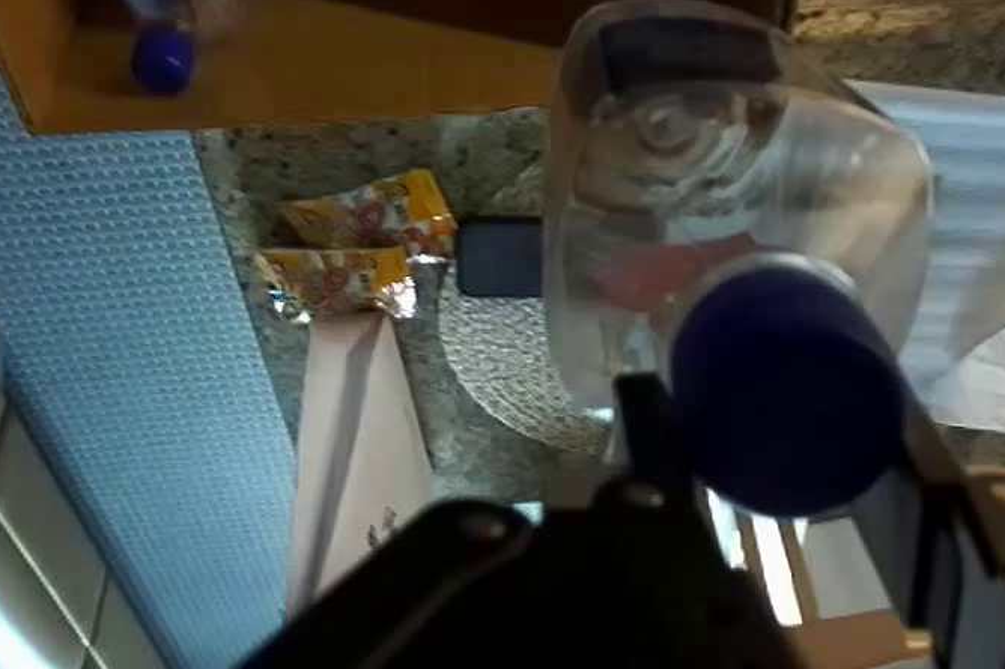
Query: Is the blue cap seen at column 786, row 391 narrow enough for the robot's fingers, which open to 50 mm? Write 1 for yes and 0 for no.
Result: 1
Query: Hey, the place where the bottle seen at column 733, row 184 is: how would the blue cap seen at column 786, row 391 have to move to get there, in the camera's left/right, up/down and forward/back? Give it in millimeters.
Result: 1 to the left; 34 up; 38 forward
